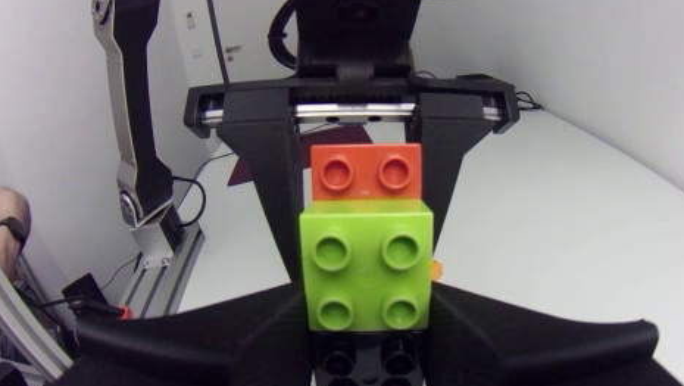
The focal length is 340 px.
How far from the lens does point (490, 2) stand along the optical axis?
0.970 meters

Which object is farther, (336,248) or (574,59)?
(574,59)

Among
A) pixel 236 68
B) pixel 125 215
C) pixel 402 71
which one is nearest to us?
pixel 402 71

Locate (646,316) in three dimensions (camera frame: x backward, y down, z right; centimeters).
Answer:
(-23.2, 13.6, 32.8)

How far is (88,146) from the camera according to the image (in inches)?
50.08

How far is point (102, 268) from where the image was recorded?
1245 millimetres

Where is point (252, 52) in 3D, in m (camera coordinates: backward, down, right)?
(-2.551, -1.161, -0.765)

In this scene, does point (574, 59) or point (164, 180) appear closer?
point (164, 180)

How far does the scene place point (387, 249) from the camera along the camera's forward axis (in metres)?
0.081

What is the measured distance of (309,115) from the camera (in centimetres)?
14.7

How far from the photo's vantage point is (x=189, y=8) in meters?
2.278

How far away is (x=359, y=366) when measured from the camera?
0.278ft

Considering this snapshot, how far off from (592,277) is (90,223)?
1.732 m

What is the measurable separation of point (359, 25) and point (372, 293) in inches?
3.72

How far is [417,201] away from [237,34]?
285.6cm

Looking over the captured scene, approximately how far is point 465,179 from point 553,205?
170 mm

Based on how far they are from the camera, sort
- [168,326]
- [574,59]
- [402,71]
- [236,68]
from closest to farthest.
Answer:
[168,326], [402,71], [574,59], [236,68]

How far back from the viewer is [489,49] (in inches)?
43.28

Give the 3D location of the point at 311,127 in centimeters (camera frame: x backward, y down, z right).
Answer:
(-101.0, -19.9, -9.6)

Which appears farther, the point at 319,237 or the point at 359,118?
the point at 359,118

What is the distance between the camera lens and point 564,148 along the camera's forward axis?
61.2 cm

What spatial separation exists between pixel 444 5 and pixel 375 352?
1.659 metres

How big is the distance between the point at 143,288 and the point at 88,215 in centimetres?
123.0
